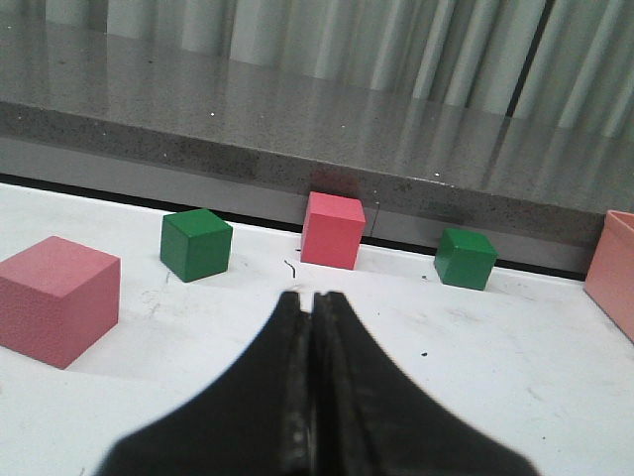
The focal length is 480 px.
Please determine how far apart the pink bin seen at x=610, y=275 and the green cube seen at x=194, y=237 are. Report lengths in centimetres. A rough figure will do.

about 46 cm

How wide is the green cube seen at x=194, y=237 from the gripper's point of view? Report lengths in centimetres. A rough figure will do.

about 6 cm

